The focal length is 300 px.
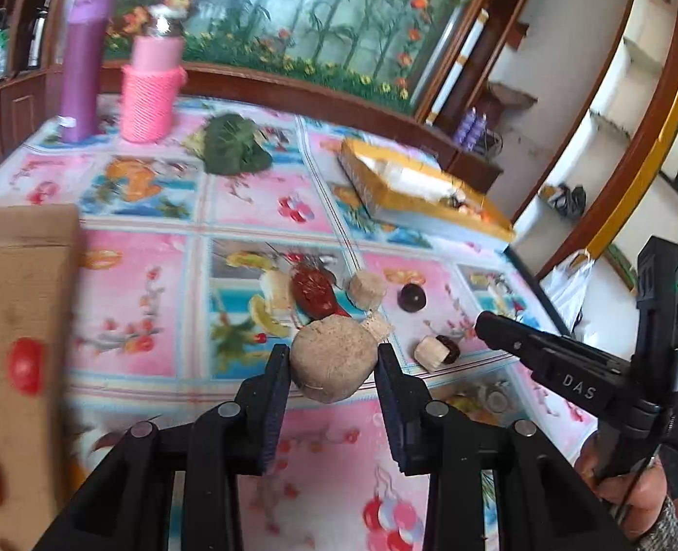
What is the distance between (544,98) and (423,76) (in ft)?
2.481

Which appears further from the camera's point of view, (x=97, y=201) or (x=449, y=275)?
(x=449, y=275)

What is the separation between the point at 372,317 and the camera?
210 millimetres

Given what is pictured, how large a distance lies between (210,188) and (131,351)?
0.656 ft

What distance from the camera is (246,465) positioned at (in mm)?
64

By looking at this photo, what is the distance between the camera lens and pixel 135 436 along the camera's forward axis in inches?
2.30

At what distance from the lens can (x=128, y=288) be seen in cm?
17.4

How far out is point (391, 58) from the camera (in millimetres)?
1141

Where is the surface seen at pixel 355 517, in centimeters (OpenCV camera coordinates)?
(1.0, 13.6, 12.8)

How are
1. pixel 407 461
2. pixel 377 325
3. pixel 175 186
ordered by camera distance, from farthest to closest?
pixel 175 186 → pixel 377 325 → pixel 407 461

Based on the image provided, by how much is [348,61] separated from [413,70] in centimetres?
34.2

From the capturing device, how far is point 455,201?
497mm

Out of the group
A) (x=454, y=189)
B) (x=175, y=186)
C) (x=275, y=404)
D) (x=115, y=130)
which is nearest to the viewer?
(x=275, y=404)

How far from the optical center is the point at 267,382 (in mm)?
92

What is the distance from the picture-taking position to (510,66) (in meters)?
1.318

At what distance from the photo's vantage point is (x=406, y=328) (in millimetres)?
254

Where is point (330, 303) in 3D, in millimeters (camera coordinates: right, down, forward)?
(-6, 20, 212)

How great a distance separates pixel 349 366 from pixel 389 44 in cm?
150.4

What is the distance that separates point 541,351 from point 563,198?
4.437ft

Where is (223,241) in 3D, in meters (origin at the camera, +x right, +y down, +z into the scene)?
(-0.099, -0.029, 0.242)

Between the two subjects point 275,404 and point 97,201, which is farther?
point 97,201

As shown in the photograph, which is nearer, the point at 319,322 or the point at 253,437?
the point at 253,437

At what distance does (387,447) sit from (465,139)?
5.196ft
